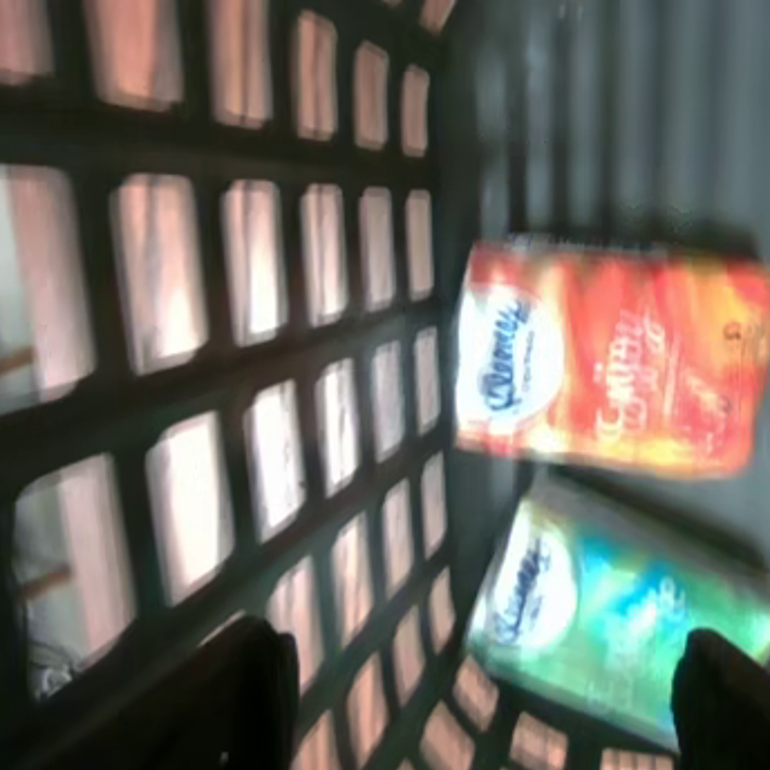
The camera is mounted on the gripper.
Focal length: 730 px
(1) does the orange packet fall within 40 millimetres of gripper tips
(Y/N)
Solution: N.
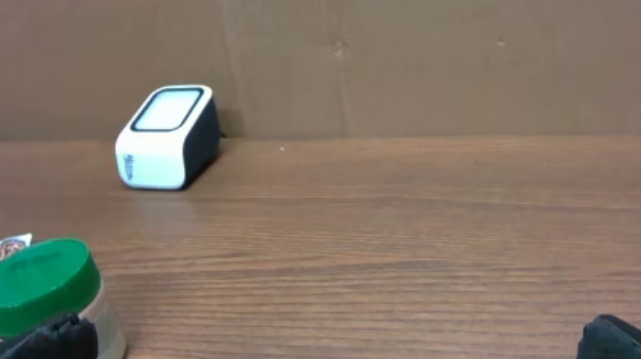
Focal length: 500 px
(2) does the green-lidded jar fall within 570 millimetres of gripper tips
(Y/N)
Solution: Y.
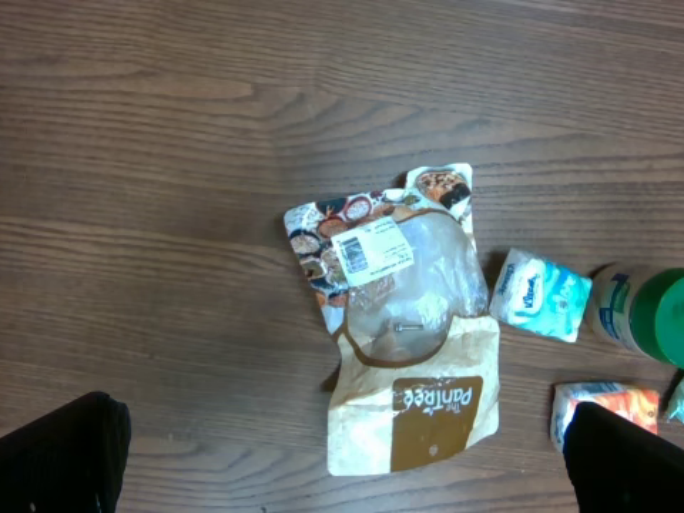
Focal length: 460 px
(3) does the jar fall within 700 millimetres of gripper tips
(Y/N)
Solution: Y.
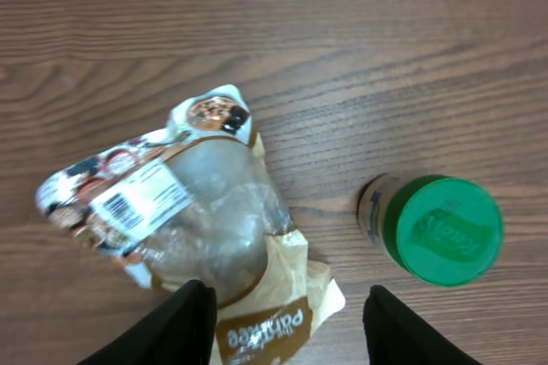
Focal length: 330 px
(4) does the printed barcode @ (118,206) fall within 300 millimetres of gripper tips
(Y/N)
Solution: Y.
